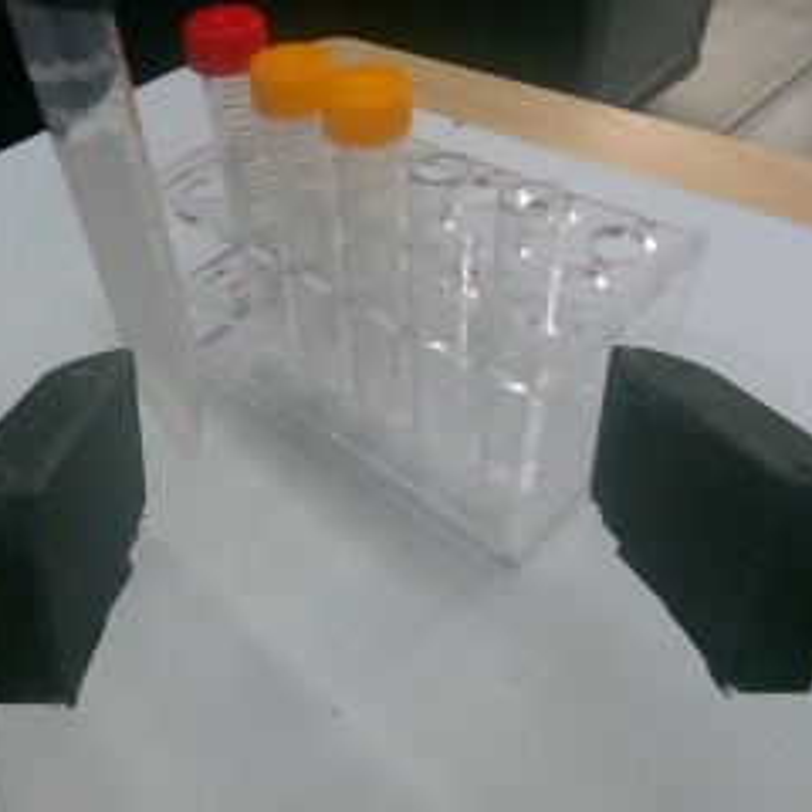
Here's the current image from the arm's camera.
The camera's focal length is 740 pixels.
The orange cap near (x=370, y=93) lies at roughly 16 cm from the camera.
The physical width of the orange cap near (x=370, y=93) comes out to 2 cm.
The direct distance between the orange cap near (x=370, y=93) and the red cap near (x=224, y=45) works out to 5 cm.
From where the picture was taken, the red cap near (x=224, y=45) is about 18 cm away.
